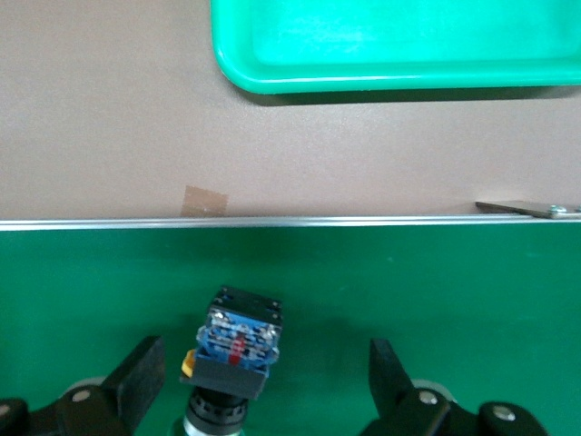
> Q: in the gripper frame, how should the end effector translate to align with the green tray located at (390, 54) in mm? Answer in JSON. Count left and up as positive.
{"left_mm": -75, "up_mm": 158}
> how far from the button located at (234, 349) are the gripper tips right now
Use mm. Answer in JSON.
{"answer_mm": 26}
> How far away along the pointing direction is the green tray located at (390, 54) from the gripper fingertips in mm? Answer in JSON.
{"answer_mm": 79}
